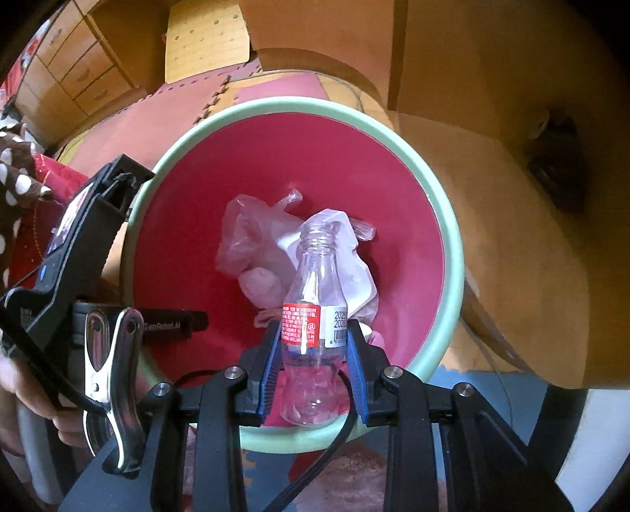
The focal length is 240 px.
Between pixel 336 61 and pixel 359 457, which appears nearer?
pixel 359 457

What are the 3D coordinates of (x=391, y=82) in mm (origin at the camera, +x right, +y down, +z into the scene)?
(118, -284, 284)

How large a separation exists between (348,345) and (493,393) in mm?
399

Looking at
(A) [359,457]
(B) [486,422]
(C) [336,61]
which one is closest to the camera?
(B) [486,422]

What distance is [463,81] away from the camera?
0.224 metres

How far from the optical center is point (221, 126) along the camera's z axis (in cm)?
16.1

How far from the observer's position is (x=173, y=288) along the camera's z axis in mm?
185

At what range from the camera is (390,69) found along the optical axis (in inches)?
10.28

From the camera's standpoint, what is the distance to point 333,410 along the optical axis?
0.105m

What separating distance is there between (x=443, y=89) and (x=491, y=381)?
0.482 metres

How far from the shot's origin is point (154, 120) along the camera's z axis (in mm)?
603

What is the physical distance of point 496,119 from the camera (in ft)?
0.845

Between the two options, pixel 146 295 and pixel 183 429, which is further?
pixel 146 295

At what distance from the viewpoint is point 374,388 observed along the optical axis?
75mm

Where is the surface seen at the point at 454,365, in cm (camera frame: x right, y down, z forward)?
(22.8, 16.4, 32.4)

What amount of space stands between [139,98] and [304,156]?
116.4cm

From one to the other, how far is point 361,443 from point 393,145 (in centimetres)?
40.1
